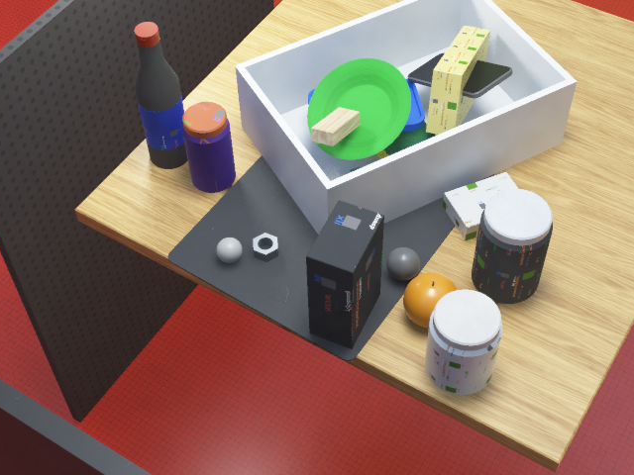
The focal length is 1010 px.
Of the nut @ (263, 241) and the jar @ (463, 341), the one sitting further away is the nut.
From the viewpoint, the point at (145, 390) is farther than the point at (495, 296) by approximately 0.87 m.
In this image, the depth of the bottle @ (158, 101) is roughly 1.33 m.
